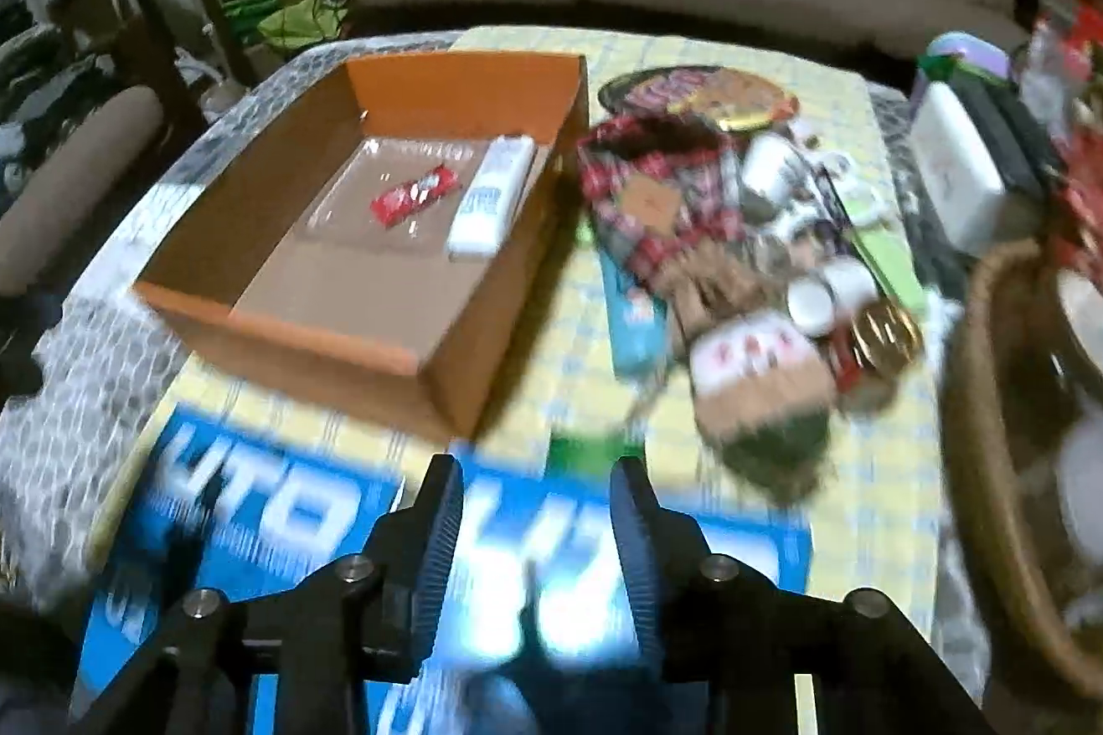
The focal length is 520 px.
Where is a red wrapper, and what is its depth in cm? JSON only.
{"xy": [415, 197], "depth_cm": 41.0}
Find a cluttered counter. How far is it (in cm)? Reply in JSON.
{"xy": [855, 470], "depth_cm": 25.0}
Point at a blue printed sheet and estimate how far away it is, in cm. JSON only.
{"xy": [269, 520], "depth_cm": 21.3}
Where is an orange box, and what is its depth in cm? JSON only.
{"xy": [453, 84], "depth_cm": 41.6}
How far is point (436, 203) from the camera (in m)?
0.412
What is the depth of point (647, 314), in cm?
29.8
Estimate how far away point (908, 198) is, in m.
0.366
